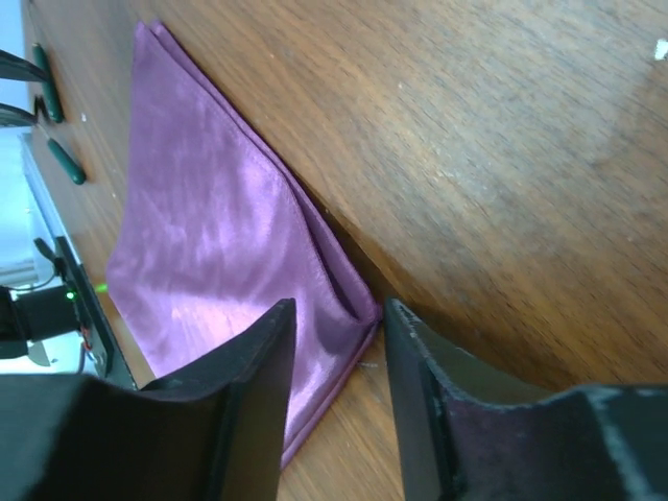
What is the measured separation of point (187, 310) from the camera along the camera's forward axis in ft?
0.955

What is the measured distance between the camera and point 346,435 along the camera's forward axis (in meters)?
0.195

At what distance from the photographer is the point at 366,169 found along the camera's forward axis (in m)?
0.150

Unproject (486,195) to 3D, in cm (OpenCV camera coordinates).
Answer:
(4.2, -1.8, 12.0)

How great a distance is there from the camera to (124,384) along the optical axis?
1.571 feet

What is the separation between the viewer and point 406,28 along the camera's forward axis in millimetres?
126

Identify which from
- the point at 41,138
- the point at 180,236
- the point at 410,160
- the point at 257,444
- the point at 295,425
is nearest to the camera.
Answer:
the point at 257,444

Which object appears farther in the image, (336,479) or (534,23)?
(336,479)

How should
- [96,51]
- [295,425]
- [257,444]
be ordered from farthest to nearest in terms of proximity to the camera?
[96,51] → [295,425] → [257,444]

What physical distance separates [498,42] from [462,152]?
3.0 centimetres

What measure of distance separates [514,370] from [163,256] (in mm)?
261

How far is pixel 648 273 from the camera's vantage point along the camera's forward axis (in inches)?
3.75

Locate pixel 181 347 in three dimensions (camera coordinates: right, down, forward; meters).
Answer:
(-0.124, 0.069, 0.313)

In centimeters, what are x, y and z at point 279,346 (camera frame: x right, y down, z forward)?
(-1.7, 2.3, 10.8)

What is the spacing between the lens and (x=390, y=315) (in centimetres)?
12.7

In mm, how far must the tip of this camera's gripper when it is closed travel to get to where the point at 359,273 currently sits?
20

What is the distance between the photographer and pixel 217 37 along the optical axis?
200 millimetres

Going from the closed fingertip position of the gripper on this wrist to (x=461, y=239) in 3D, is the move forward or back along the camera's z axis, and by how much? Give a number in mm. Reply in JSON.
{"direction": "back", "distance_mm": 21}

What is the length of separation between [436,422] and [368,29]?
12.5cm

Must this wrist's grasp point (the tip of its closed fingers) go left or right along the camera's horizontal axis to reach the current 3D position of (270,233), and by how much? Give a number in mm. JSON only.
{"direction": "left", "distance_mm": 33}

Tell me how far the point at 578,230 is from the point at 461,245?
0.112 feet

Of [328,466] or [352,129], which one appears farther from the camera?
[328,466]

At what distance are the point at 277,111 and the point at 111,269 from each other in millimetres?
296

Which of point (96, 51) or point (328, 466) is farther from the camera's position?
point (96, 51)

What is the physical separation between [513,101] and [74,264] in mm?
583

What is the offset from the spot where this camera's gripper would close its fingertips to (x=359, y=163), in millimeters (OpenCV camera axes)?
(8, -53, 3)

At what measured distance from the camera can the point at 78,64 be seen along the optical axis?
14.27 inches
